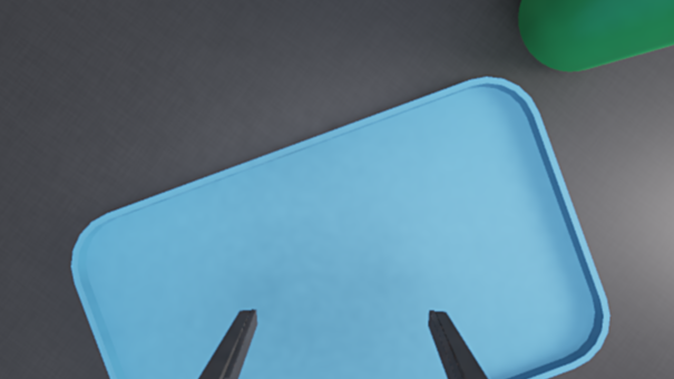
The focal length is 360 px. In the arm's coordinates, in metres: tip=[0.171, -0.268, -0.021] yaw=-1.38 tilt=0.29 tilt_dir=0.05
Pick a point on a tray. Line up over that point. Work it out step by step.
Tray: at (345, 282)
Spot straight below the gripper: (338, 284)
Error right in the picture ≈ 0.005 m
Error up in the picture ≈ 0.001 m
Picture right, in the arm's axes = (cos(yaw), sin(yaw)) = (cos(-1.38), sin(-1.38)) = (0.190, -0.982)
Picture up, in the arm's axes = (-sin(yaw), cos(yaw)) = (0.982, 0.190)
Move = error right × picture right + error up × picture up = 0.005 × (0.190, -0.982) + 0.001 × (0.982, 0.190) = (0.002, -0.005) m
New position = tip + move = (0.171, -0.268) + (0.002, -0.005) = (0.173, -0.273) m
Distance to move = √(0.002² + (-0.005)²) = 0.005 m
Lined up before the move (within 0.02 m)? 0.005 < 0.02, so yes
